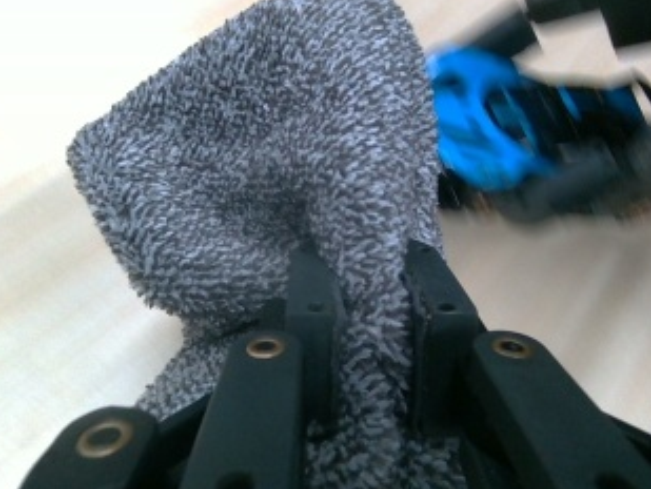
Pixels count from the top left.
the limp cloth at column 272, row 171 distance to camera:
0.094 m
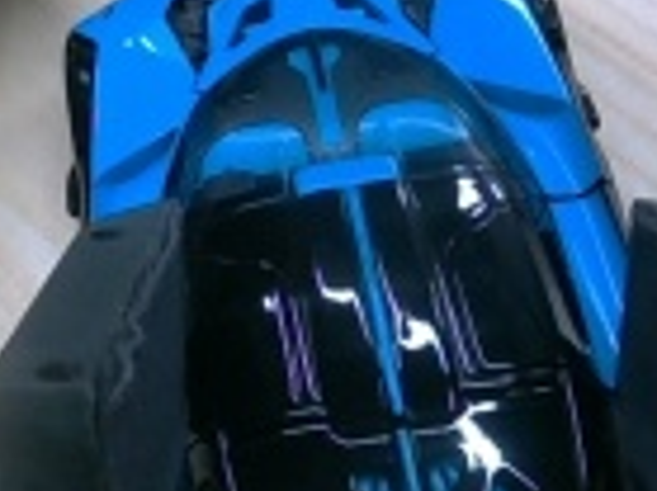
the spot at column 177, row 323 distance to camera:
0.086 m
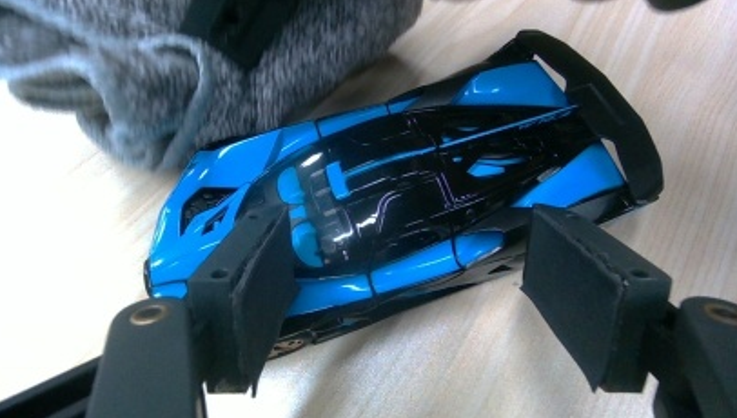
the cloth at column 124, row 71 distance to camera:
0.106 m
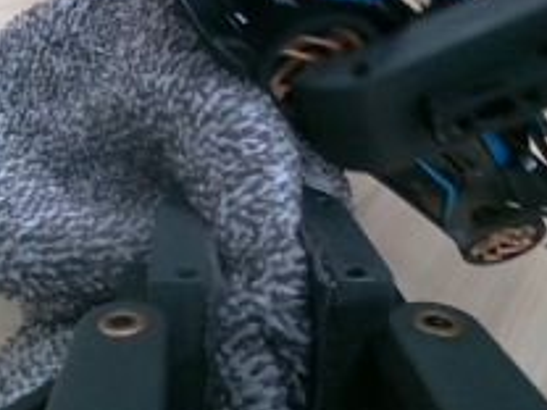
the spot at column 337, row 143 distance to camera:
0.100 m
